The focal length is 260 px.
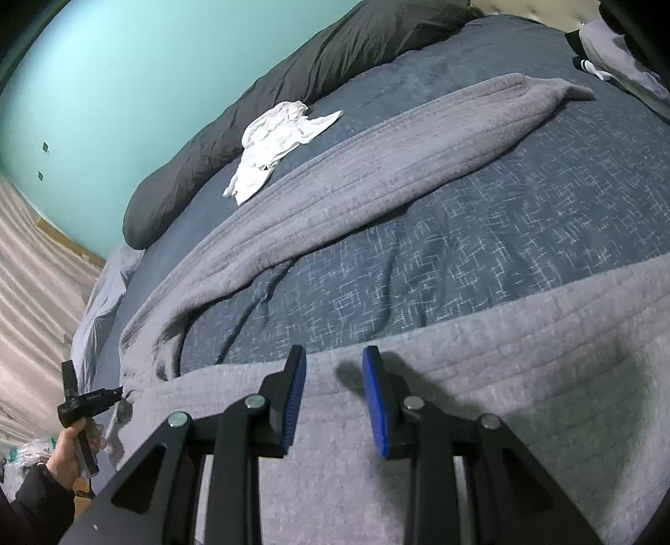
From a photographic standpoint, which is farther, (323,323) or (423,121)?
(423,121)

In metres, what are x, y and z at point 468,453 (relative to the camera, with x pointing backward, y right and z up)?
(-0.061, 0.042, -0.052)

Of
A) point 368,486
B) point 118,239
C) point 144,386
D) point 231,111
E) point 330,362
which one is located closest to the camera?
point 368,486

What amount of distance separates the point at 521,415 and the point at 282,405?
0.343 ft

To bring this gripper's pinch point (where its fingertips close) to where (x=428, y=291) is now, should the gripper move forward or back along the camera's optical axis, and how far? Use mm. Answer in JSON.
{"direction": "forward", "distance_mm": 36}

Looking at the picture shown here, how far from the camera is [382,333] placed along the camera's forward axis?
0.171 meters

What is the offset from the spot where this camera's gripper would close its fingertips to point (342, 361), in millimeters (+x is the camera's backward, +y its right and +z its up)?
(-17, 4, -6)

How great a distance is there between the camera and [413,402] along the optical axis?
0.078 meters

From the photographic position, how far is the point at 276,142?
57.0cm

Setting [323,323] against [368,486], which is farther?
[323,323]

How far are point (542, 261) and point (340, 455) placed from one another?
16.9cm

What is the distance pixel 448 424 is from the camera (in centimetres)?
6.6

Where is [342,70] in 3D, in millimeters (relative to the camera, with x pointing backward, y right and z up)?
(-583, 26, 673)

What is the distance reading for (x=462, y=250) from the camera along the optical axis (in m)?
0.163

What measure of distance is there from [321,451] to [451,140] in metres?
0.277

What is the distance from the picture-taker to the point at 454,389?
0.110 m

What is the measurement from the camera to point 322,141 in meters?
0.426

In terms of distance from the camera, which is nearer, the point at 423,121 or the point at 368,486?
the point at 368,486

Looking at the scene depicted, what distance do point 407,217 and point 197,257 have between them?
35.7 centimetres

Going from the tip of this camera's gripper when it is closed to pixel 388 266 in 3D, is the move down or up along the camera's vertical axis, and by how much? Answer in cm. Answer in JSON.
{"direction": "up", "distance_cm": 5.4}

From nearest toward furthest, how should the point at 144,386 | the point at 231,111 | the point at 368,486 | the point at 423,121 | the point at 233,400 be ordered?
the point at 368,486, the point at 233,400, the point at 423,121, the point at 144,386, the point at 231,111

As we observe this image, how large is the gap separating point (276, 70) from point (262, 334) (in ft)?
3.083

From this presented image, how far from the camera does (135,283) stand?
2.952ft

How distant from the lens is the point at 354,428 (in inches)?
5.28

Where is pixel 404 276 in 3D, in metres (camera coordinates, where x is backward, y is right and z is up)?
(-0.183, 0.051, 0.009)

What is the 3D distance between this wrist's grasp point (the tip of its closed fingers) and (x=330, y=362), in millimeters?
23

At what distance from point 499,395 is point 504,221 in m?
0.120
